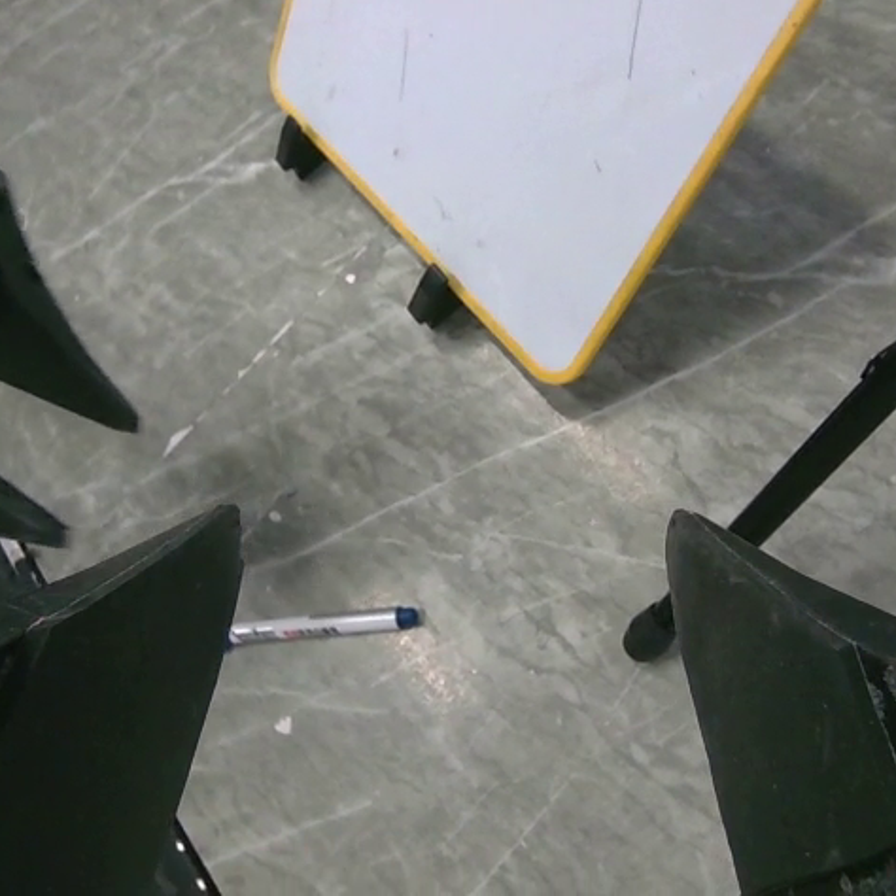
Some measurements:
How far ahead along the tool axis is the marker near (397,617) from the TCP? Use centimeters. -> 8.1cm along the approach axis.
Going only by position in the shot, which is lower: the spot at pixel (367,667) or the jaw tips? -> The spot at pixel (367,667) is lower in the shot.
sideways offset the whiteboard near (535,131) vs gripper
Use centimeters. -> Looks like 2.9cm to the right.
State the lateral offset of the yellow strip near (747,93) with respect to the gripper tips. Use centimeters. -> 9.8cm to the right, more or less.
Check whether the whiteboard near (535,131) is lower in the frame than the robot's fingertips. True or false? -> False.
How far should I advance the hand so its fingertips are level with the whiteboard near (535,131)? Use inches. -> That'd be 9.1in.
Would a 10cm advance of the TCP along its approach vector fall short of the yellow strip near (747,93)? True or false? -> true
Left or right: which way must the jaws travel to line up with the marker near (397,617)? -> That's left.
